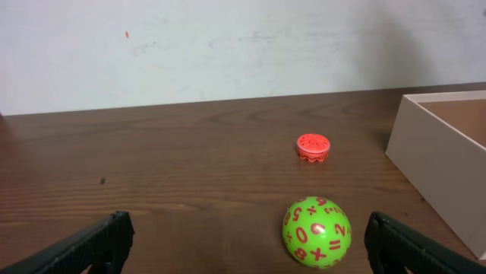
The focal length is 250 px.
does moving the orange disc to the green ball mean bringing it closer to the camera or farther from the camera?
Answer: closer
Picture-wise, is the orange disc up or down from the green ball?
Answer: up
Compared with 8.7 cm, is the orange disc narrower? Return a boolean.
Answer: true
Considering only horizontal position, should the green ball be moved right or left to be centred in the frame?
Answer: left
